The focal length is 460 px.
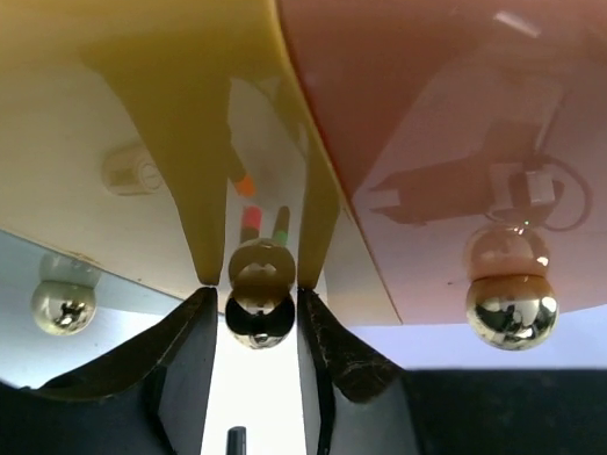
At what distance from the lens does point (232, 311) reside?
140mm

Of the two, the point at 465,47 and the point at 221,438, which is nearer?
the point at 465,47

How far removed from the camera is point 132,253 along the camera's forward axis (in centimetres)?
12.3

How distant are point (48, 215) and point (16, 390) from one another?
7.0 centimetres

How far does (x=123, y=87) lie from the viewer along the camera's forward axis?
62 millimetres

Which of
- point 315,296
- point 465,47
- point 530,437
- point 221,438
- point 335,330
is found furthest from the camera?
point 221,438

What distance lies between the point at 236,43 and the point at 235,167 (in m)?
0.028

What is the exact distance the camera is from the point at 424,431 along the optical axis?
0.113ft

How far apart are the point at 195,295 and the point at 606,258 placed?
10.7cm

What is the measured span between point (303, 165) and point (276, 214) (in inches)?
0.82

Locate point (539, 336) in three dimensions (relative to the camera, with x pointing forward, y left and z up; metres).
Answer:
(0.123, -0.062, -0.029)

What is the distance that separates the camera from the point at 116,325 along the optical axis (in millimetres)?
279

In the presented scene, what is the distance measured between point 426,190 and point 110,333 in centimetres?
24.7

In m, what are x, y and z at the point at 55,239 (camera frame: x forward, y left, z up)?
(0.113, 0.064, -0.003)

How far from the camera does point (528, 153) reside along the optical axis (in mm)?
75

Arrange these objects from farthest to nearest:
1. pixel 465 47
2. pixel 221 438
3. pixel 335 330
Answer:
pixel 221 438 > pixel 335 330 > pixel 465 47

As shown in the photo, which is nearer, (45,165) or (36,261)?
(45,165)

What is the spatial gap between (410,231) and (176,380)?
0.193ft

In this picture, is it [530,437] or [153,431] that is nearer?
[530,437]

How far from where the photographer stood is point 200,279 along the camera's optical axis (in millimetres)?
143

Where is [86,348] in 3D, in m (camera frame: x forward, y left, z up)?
(0.252, 0.126, -0.070)

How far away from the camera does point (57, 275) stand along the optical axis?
0.149 meters

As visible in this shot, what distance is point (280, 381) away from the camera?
0.584 m
